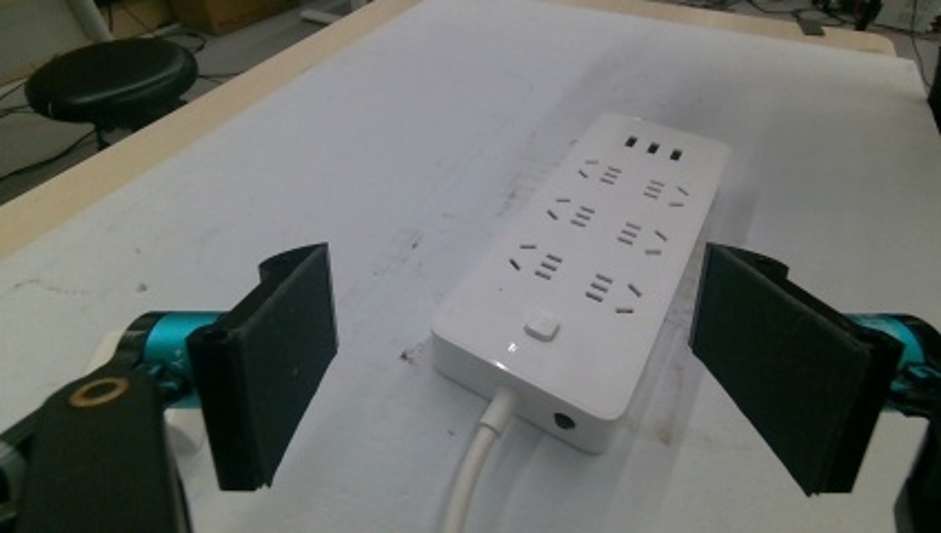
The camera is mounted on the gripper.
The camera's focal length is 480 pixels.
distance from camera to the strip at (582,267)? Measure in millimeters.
Somewhere near 227 millimeters.
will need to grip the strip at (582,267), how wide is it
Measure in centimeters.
It's about 8.8 centimeters across.
